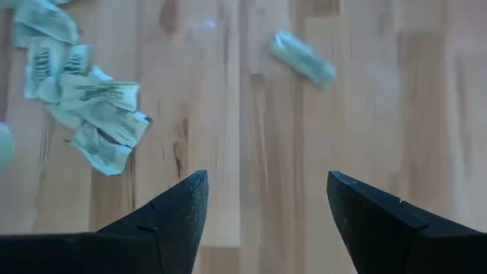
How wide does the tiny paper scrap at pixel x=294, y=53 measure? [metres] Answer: 0.023
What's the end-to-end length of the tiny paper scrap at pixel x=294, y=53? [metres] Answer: 0.061
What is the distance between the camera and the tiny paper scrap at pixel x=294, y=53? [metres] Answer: 0.209
